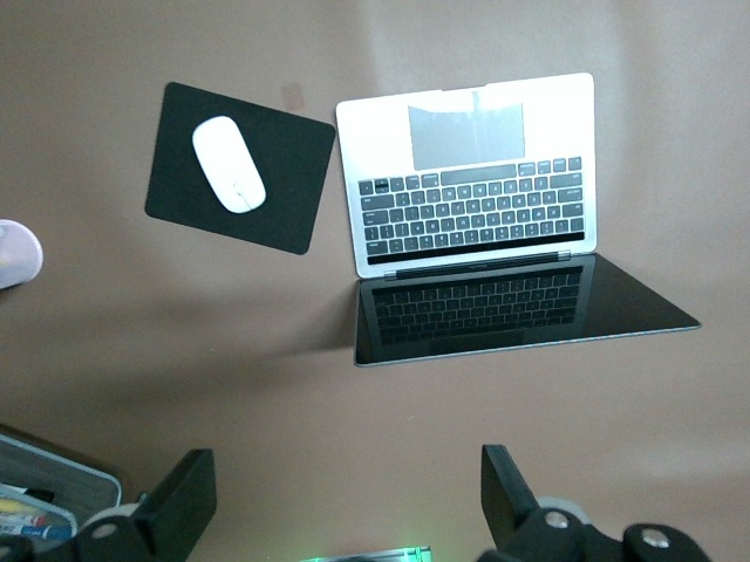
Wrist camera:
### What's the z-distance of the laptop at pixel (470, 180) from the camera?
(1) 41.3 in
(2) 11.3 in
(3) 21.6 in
3

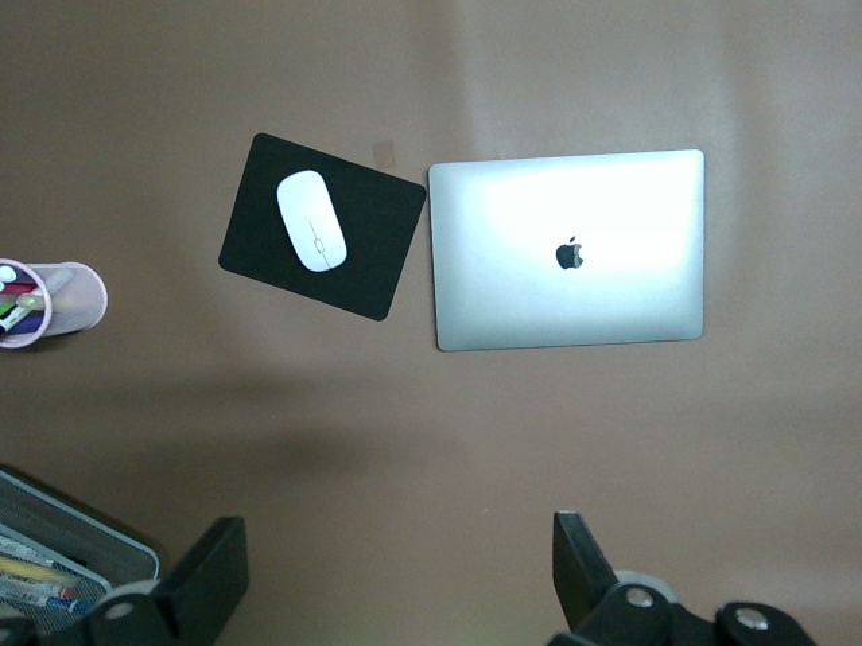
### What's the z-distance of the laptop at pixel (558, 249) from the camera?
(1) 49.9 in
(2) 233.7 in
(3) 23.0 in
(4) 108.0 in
3

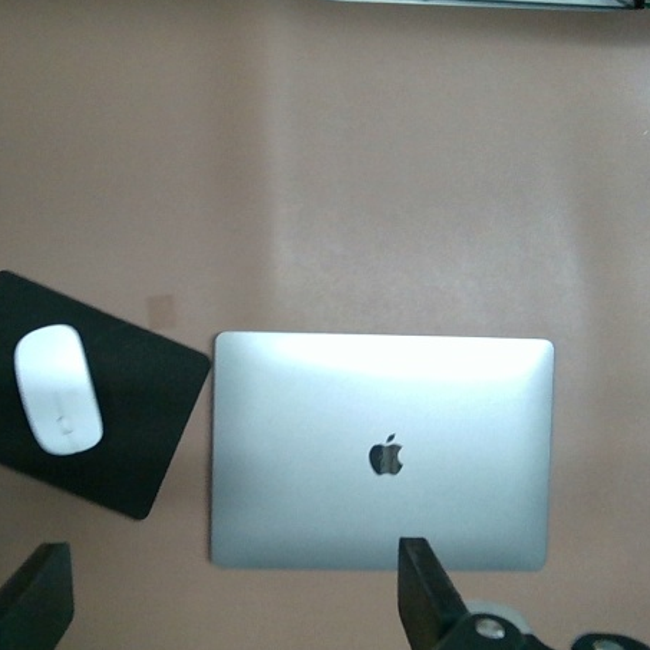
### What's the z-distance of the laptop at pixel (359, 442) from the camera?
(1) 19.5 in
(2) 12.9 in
1

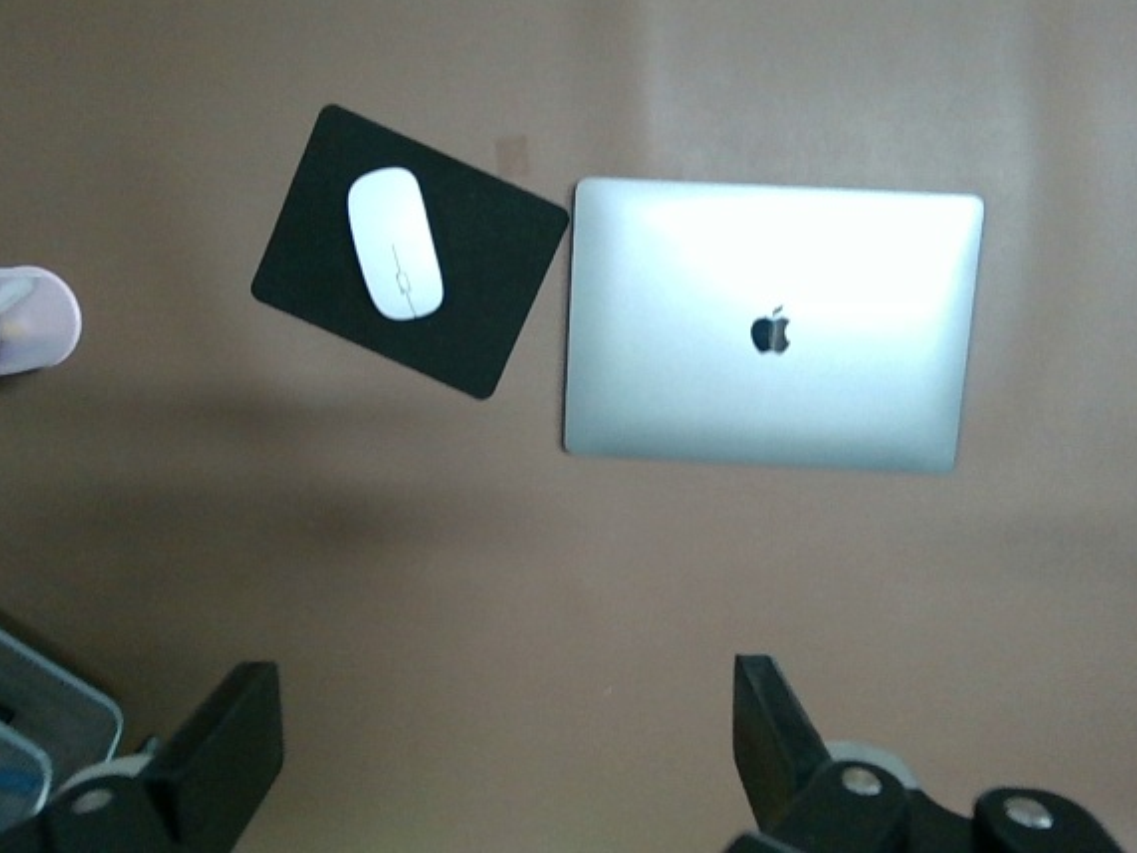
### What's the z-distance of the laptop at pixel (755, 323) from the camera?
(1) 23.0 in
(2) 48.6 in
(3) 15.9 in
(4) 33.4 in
1

